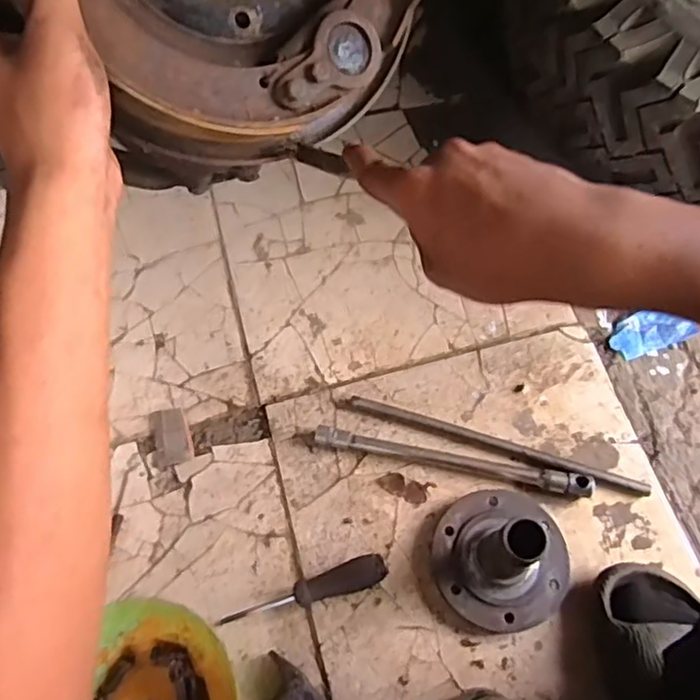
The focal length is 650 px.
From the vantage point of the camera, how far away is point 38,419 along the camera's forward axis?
10.56 inches

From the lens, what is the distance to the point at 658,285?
10.77 inches

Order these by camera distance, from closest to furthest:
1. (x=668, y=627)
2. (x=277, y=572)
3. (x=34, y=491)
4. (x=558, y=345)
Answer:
(x=34, y=491)
(x=668, y=627)
(x=277, y=572)
(x=558, y=345)

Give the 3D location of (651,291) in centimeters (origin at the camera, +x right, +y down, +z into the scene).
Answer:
(12.8, -2.5, 27.6)

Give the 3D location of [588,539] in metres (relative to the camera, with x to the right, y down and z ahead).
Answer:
(0.249, 0.198, 0.678)

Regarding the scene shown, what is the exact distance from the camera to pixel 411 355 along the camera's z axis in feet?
2.550

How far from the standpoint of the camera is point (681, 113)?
70.6 cm

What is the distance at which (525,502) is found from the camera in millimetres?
677

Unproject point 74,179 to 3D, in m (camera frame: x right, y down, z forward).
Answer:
(-0.126, -0.078, 0.298)

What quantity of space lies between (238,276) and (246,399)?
16.7cm

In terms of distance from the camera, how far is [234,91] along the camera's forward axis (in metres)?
0.371

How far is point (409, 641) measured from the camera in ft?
2.095

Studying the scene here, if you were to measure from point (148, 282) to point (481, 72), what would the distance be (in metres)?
0.582

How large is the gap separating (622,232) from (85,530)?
0.262 meters

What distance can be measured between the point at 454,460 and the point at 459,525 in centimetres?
7.1

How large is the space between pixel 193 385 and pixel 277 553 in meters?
0.219

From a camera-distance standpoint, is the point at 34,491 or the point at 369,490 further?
the point at 369,490

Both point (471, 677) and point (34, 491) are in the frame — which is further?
point (471, 677)

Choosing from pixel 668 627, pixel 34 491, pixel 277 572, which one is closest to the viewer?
pixel 34 491

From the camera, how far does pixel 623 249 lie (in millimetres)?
276

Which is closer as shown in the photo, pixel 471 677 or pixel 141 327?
pixel 471 677

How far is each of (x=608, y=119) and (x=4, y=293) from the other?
710mm

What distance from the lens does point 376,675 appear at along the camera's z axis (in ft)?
2.055
